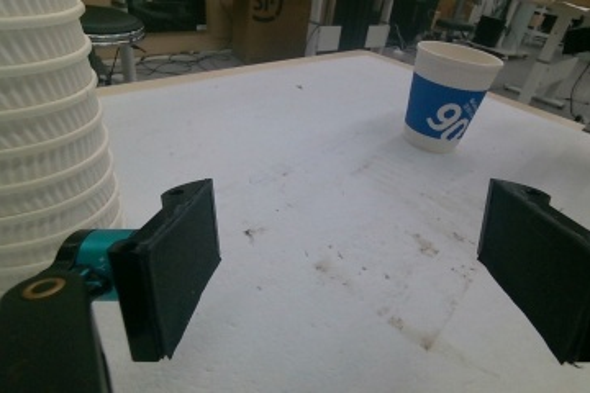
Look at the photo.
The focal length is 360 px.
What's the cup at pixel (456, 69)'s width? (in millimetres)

65 mm.

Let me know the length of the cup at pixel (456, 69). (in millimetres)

110 mm.

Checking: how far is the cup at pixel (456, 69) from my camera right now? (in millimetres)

306 mm.

